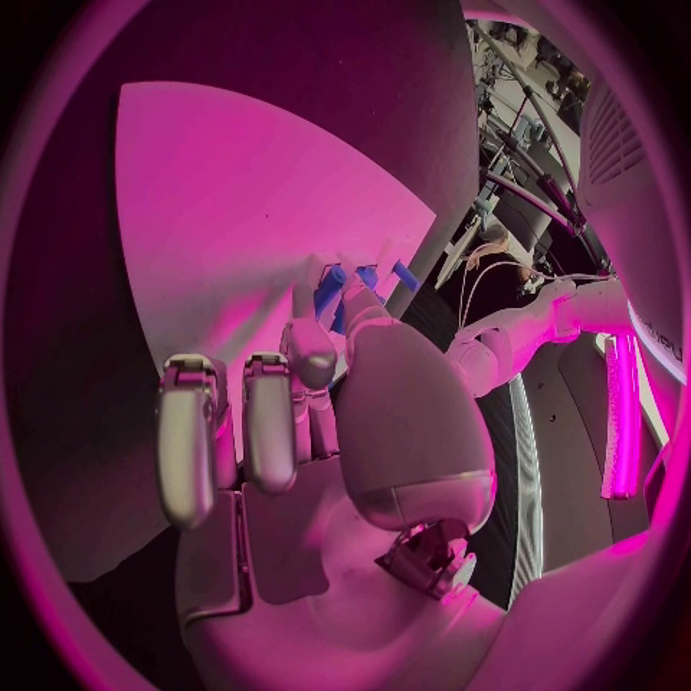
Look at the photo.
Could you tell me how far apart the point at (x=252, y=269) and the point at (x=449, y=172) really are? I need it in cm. 30.5 centimetres
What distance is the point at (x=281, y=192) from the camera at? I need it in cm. 8.3 centimetres
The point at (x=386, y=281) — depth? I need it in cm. 28.1 centimetres
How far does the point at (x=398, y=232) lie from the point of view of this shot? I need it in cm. 21.8 centimetres
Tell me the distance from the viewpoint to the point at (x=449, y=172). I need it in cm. 22.1 centimetres
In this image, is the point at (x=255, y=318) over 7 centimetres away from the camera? Yep
